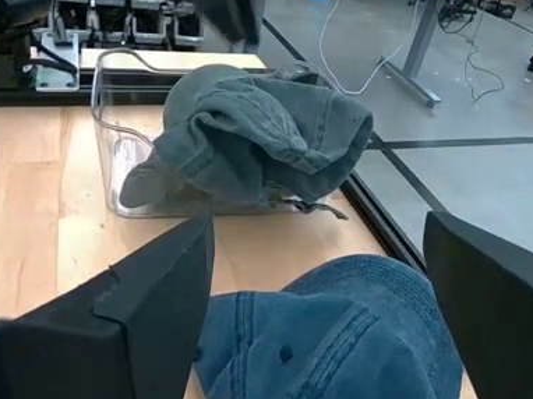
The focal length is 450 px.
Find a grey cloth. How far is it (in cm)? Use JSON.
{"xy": [263, 138], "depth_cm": 37.6}
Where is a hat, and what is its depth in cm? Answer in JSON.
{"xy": [341, 339], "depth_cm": 28.5}
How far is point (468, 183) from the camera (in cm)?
219.7
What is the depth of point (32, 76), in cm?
56.4
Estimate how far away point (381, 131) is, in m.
2.49
